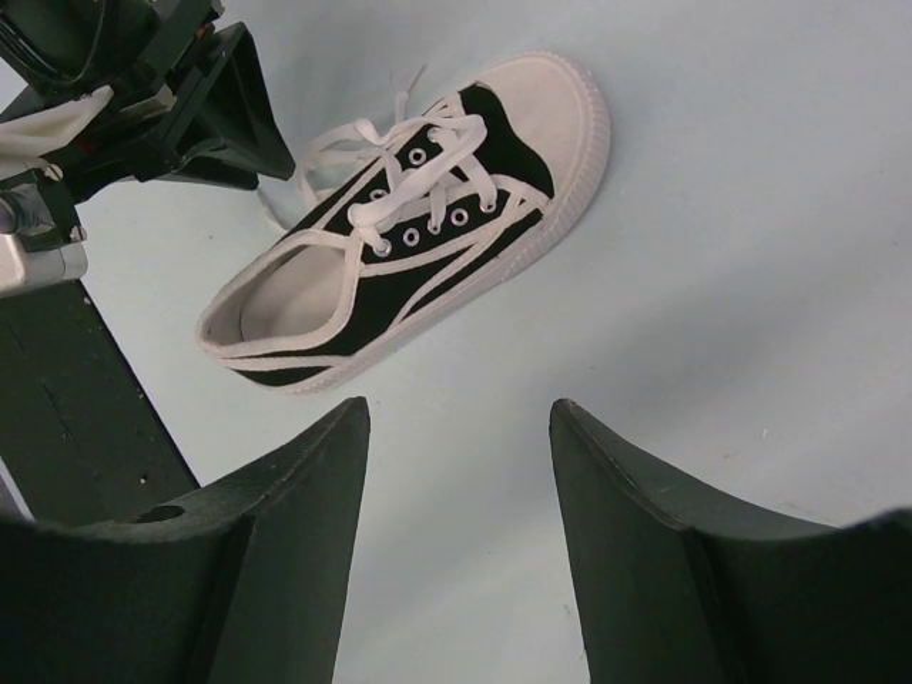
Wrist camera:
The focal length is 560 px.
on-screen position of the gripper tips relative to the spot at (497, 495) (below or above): Above.
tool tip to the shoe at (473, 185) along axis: 6.1 inches.
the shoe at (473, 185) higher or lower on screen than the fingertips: Higher.
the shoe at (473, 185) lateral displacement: Right: 0.3 inches.
